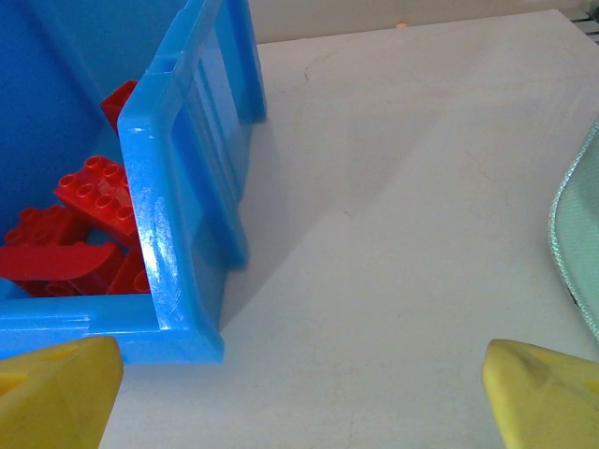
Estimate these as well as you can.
<question>Between the point at (175,79) and the point at (26,246), what's the distance (m)? A rough figure will do. Reply in plain English.</question>
<answer>~0.13 metres</answer>
<question>How far back from the lens is the point at (175,79) (m)? A rough figure will do. Reply in plain English.</question>
<answer>It's roughly 0.12 metres from the lens.</answer>
<question>how far behind the point at (453,214), depth-wise, is the point at (285,35) (m)? A rough figure will do. Reply in plain English.</question>
<answer>The point at (285,35) is 0.21 metres farther back.</answer>
